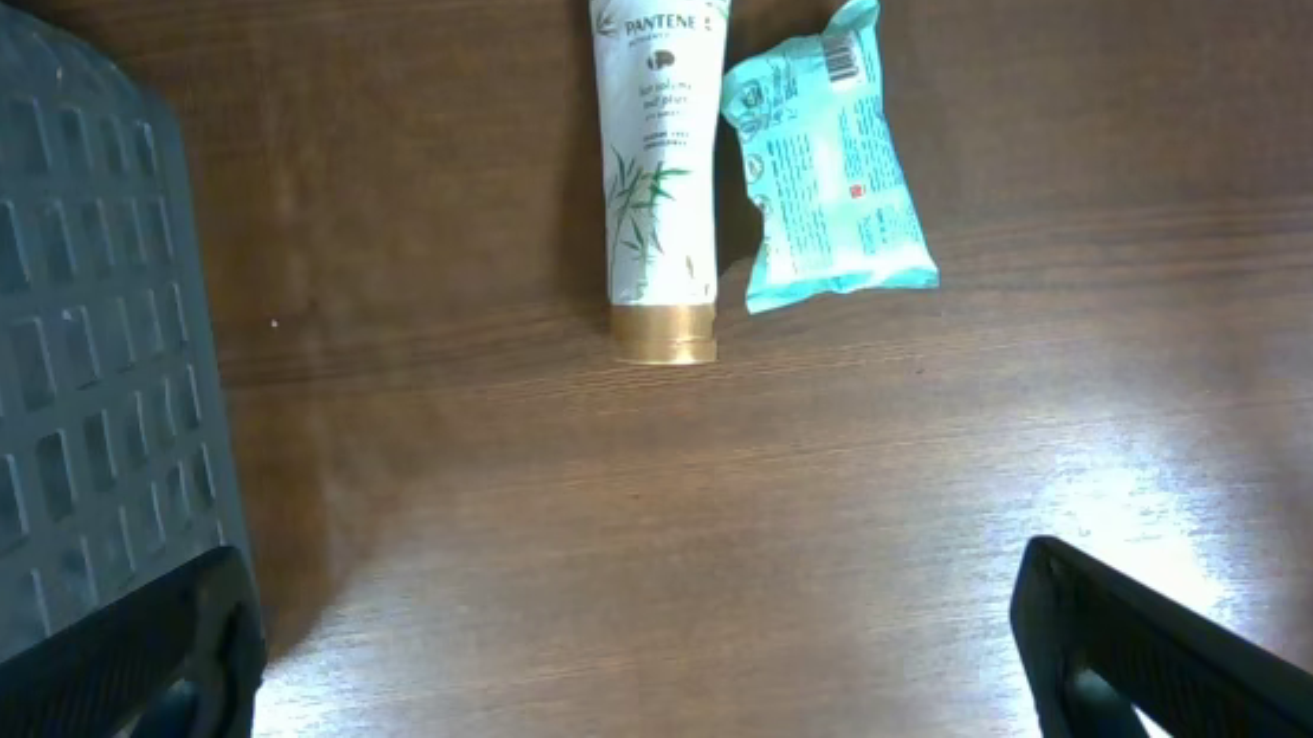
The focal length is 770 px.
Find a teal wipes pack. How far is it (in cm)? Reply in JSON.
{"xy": [805, 109], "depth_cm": 33.1}
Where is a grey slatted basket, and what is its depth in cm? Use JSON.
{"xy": [57, 464], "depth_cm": 24.3}
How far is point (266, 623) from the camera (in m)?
0.40
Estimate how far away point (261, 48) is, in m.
0.36
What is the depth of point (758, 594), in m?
0.40
